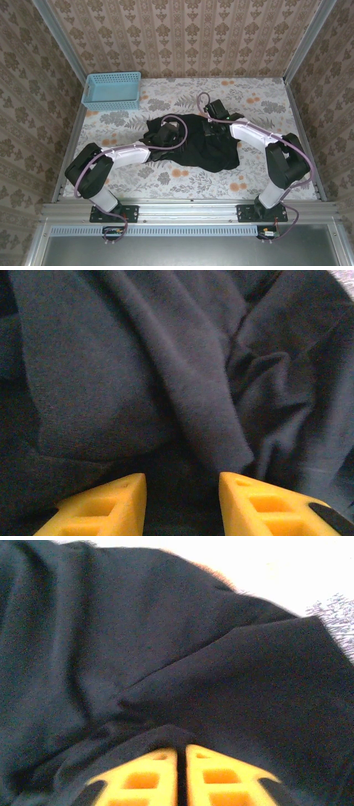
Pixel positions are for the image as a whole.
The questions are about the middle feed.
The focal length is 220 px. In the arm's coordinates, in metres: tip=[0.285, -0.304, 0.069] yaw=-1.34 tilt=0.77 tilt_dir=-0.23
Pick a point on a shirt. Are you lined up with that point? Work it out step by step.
Shirt: pixel (166, 369)
Where the gripper would land if lowered vertically: (179, 481)
Offset right in the picture ≈ -0.012 m
Offset up in the picture ≈ 0.046 m
Picture right, in the arm's axes = (cos(yaw), sin(yaw)) = (cos(-1.34), sin(-1.34)) = (0.229, -0.973)
Picture up, in the arm's axes = (-sin(yaw), cos(yaw)) = (0.973, 0.229)
Move = offset right * picture right + offset up * picture up = -0.012 * (0.229, -0.973) + 0.046 * (0.973, 0.229) = (0.042, 0.022) m
Goal = tip + move = (0.285, -0.304) + (0.042, 0.022) = (0.327, -0.282) m
Length of the move = sqrt(0.042^2 + 0.022^2) = 0.047 m
Lined up (within 0.02 m)? 0.047 >= 0.02, so no
